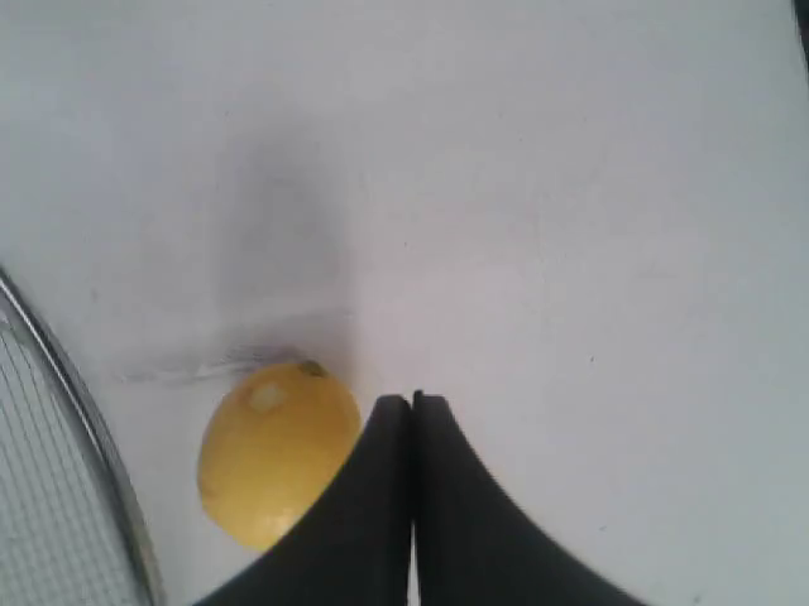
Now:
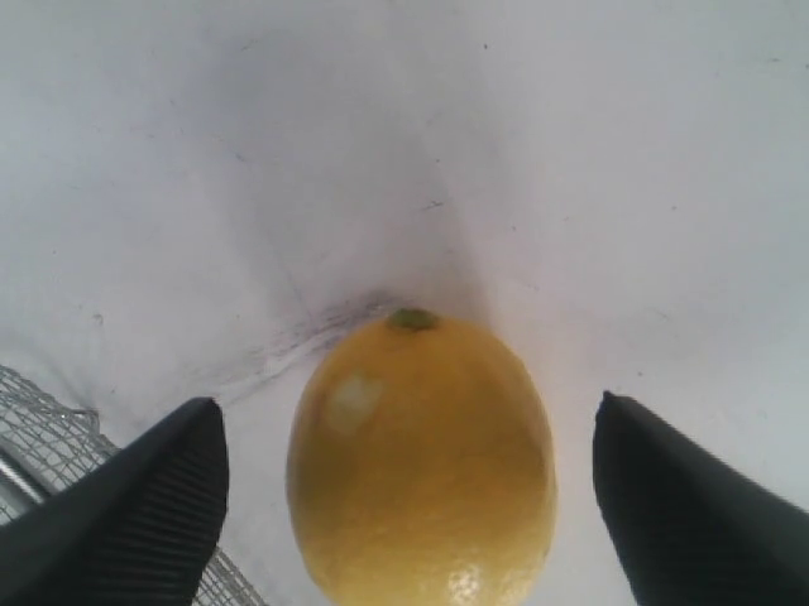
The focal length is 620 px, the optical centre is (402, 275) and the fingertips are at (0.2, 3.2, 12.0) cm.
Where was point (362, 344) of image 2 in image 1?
[280, 370]
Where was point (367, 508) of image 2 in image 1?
[257, 452]
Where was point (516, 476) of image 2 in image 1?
[335, 464]
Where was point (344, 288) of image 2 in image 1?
[272, 339]
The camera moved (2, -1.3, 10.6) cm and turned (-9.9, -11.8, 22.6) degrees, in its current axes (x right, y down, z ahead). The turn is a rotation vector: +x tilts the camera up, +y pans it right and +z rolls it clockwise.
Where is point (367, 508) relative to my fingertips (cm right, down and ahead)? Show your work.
In image 1: (257, 452)
Lens distortion: small
Without the rotation = (257, 452) rotated by (9.9, 11.8, -22.6) degrees = (441, 356)
Parallax in y = 356 − 508 = -152 px
Pixels from centre = 356 − 275 = 81 px
Depth = (focal length × move down − pixels from centre × move ahead) / parallax = (620 × (-1.3) − 81 × 10.6) / (-152) = (-806 − 858.6) / (-152) = -1664.6 / (-152) = 11.0 cm
Right of the camera = (x − centre x) × depth / focal length = (367 − 402) × 11.0 / 620 = -0.6 cm
Down from the camera = (y − centre y) × depth / focal length = (508 − 275) × 11.0 / 620 = 4.1 cm
Offset = (right, down, depth) − fingertips = (-0.6, 4.1, 11.0) − (0.2, 3.2, 12.0) = (-0.8, 0.9, -1.0) cm
Between the fingers? yes
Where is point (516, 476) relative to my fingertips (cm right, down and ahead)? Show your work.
In image 1: (335, 464)
Lens distortion: small
Without the rotation = (335, 464) rotated by (9.9, 11.8, -22.6) degrees = (516, 341)
Parallax in y = 341 − 476 = -135 px
Pixels from centre = 341 − 275 = 66 px
Depth = (focal length × move down − pixels from centre × move ahead) / parallax = (620 × (-1.3) − 66 × 10.6) / (-135) = (-806 − 699.6) / (-135) = -1505.6 / (-135) = 11.2 cm
Right of the camera = (x − centre x) × depth / focal length = (516 − 402) × 11.2 / 620 = 2.1 cm
Down from the camera = (y − centre y) × depth / focal length = (476 − 275) × 11.2 / 620 = 3.6 cm
Offset = (right, down, depth) − fingertips = (2.1, 3.6, 11.2) − (0.2, 3.2, 12.0) = (1.9, 0.4, -0.8) cm
Between the fingers? yes
